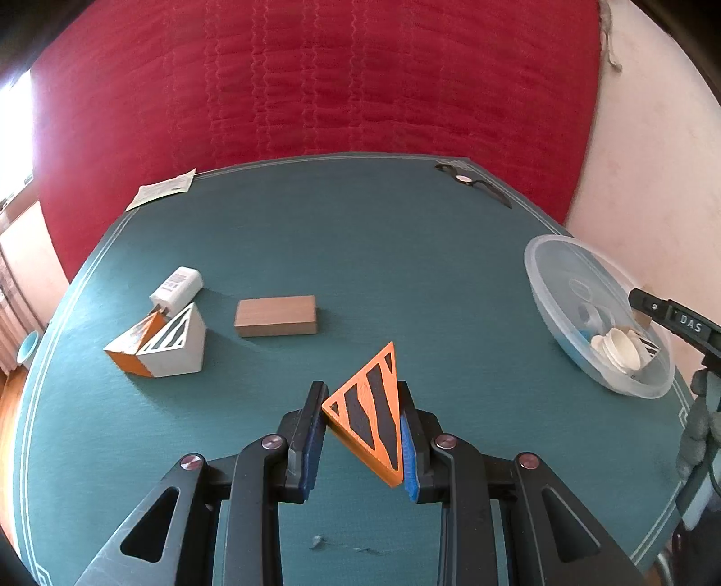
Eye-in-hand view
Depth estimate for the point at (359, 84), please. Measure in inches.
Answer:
16.7 inches
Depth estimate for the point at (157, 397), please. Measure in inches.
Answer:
5.9 inches
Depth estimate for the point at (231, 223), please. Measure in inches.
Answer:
11.9 inches
